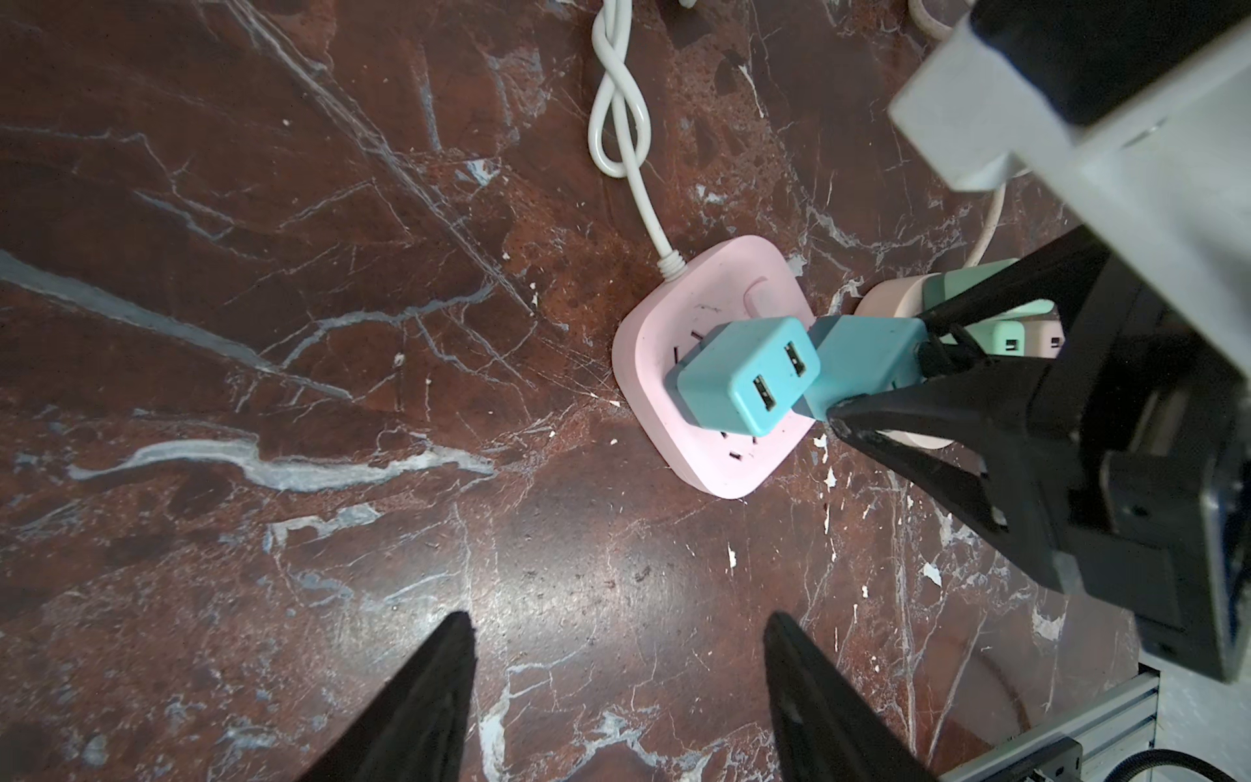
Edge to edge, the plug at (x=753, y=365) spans 5.5 cm.
